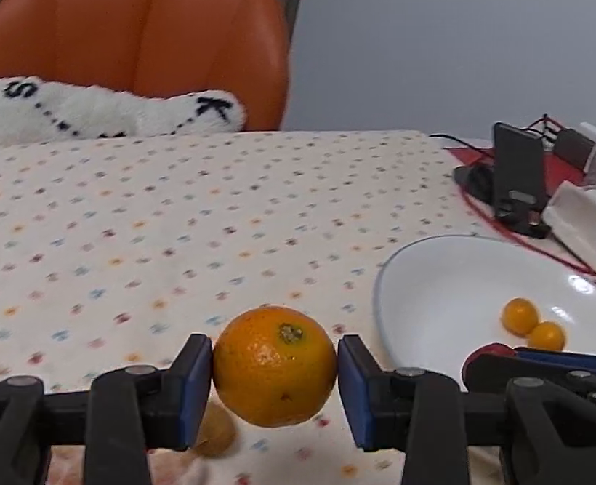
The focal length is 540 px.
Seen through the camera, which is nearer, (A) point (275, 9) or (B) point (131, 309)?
(B) point (131, 309)

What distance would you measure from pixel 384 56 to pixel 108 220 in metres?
1.212

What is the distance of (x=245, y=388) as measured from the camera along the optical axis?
0.470 ft

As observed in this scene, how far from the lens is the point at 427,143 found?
2.088 ft

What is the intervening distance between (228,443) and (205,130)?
52.1 centimetres

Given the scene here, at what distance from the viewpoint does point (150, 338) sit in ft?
0.939

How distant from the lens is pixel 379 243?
0.418 metres

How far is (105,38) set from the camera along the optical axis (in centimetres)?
73.7

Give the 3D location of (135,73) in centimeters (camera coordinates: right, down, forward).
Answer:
(-24.8, -25.7, 77.4)

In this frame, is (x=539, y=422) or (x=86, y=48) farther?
(x=86, y=48)

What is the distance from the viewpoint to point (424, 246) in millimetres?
353

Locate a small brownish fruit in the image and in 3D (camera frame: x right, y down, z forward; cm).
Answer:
(216, 433), at (-3.5, 8.3, 22.3)

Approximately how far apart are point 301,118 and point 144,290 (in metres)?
1.570

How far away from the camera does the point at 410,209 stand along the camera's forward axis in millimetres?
478

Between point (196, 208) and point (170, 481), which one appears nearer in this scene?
point (170, 481)

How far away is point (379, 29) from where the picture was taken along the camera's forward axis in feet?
4.637

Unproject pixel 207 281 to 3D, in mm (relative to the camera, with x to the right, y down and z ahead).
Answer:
(-57, 25, 338)

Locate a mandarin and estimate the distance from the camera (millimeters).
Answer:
(274, 368), 143 millimeters

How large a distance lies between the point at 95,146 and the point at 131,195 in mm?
94
